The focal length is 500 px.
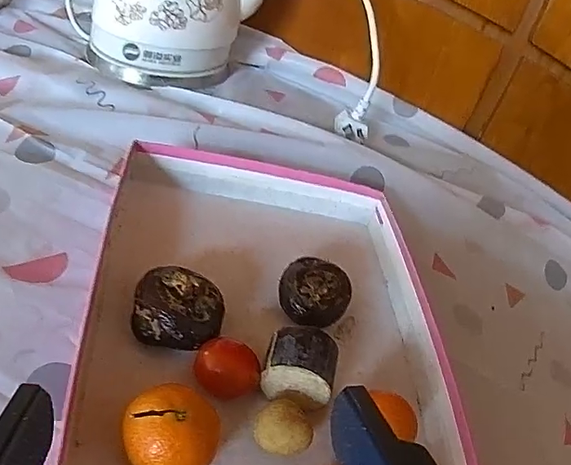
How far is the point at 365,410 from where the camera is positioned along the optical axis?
3.86 inches

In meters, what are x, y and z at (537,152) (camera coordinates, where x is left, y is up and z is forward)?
(-0.311, 0.098, 0.553)

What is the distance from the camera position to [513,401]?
31.1 cm

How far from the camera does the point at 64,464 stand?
0.16m

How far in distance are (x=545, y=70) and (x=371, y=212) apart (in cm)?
32.1

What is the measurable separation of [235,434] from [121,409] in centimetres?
5.4

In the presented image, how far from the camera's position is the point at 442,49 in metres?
0.53

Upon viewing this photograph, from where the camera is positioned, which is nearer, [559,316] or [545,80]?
[559,316]

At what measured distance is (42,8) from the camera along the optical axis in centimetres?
53.2

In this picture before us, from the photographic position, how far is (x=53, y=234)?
0.914ft

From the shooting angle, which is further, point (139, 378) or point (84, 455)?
point (139, 378)

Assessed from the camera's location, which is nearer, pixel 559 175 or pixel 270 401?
pixel 270 401

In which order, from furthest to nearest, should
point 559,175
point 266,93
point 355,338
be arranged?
point 559,175, point 266,93, point 355,338

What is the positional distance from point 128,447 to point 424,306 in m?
0.19

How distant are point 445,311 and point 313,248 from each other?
11.0 cm

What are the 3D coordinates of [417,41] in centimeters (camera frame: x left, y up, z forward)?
(-15.6, 21.5, 53.0)

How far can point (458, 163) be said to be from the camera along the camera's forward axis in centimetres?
53.4

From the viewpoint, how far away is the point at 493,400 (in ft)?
1.00

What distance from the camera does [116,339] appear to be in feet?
0.77

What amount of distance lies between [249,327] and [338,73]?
1.210 ft

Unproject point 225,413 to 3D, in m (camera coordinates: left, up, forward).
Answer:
(0.027, -0.086, 0.227)

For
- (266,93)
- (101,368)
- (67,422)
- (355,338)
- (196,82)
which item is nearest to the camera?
(67,422)

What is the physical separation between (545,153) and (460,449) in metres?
0.45
